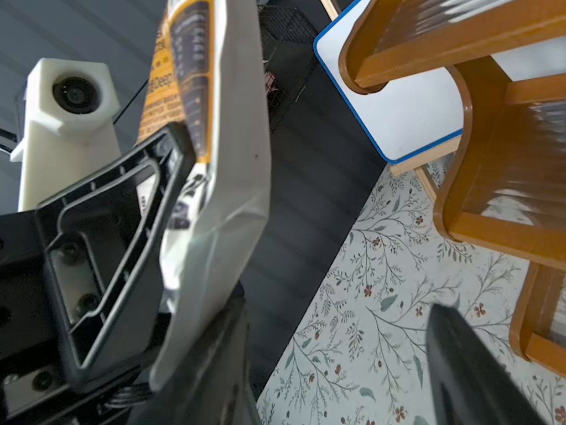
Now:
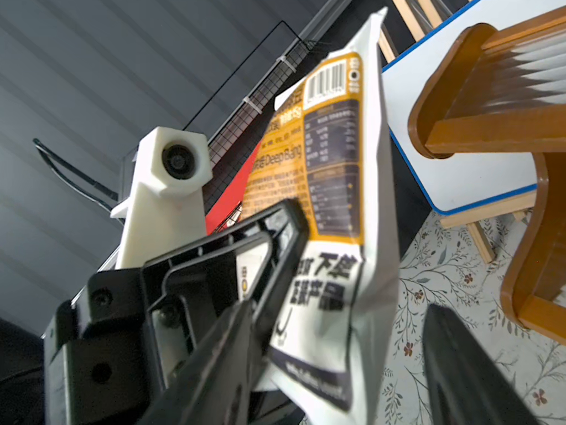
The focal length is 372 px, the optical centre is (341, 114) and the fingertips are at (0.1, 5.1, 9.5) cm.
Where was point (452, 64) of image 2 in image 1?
[377, 5]
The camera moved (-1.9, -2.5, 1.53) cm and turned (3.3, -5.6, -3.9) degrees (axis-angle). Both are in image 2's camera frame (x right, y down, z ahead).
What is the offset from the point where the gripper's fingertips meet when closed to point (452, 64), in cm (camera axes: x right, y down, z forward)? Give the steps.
In image 1: (377, 5)
Lens distortion: small, but non-square pixels can throw off triangulation
Depth by eye ≈ 26.7 cm
Right of the camera ≈ 7.9 cm
Down from the camera ≈ -3.3 cm
From the fingertips = (right, down, depth) - fingertips = (7.9, -3.3, 26.7) - (0.1, 5.1, 9.5) = (7.8, -8.4, 17.2) cm
Would the fingertips close on that exact spot? no
